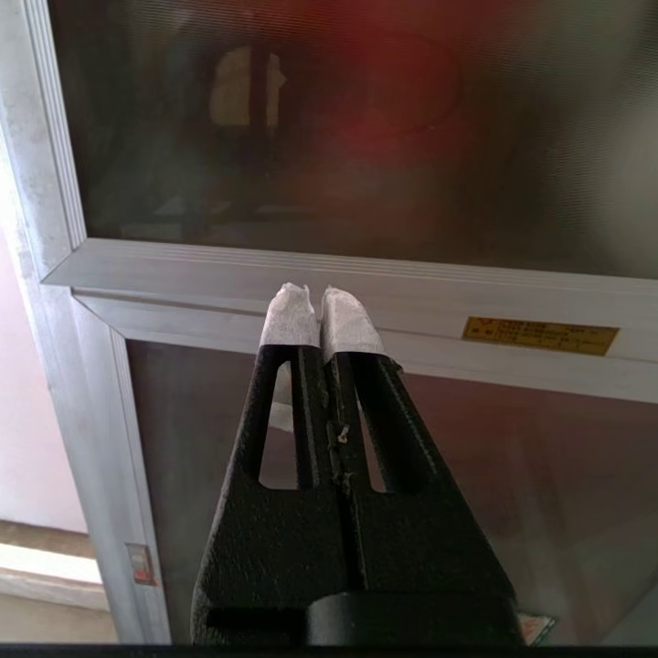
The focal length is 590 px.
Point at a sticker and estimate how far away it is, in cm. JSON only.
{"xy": [558, 336], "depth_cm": 34.8}
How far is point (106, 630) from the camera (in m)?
1.103
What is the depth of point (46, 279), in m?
0.390
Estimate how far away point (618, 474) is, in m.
0.417
